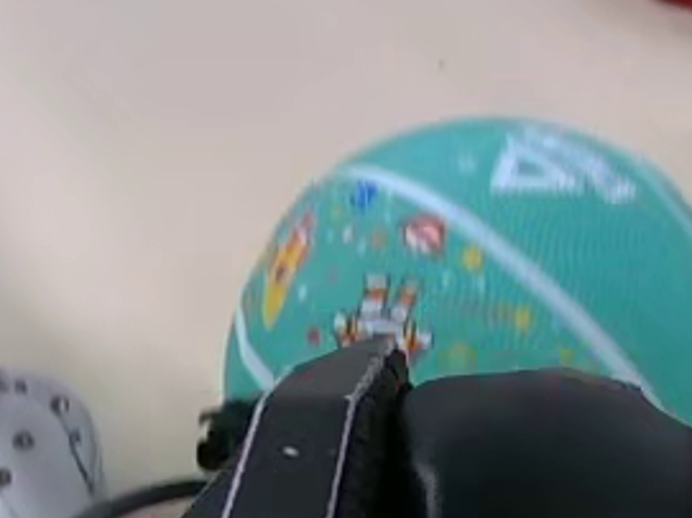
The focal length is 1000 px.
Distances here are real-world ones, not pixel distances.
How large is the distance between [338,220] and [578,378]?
0.698 ft

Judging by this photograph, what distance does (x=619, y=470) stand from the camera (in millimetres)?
75

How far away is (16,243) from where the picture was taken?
0.519 meters

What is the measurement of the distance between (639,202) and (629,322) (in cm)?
4.0

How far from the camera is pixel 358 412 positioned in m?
0.076

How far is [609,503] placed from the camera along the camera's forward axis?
0.072m

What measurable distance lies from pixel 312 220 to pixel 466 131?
2.14 inches

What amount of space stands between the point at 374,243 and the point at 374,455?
0.678 feet

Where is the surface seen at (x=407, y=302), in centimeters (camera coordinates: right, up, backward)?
(1.7, -1.2, -26.9)

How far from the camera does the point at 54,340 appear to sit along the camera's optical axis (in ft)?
1.531

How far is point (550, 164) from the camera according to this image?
0.948 ft

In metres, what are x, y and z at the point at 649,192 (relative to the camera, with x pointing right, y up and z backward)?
(0.090, 0.020, -0.285)

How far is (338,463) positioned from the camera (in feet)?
0.229

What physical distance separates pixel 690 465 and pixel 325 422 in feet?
0.096

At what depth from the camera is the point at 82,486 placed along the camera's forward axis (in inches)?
12.40

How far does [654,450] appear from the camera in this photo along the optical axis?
77 millimetres

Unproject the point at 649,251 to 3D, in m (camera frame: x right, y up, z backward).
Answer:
(0.086, 0.002, -0.272)
